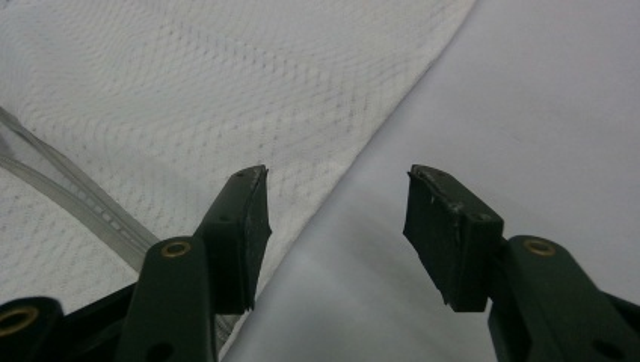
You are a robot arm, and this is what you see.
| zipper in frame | True |
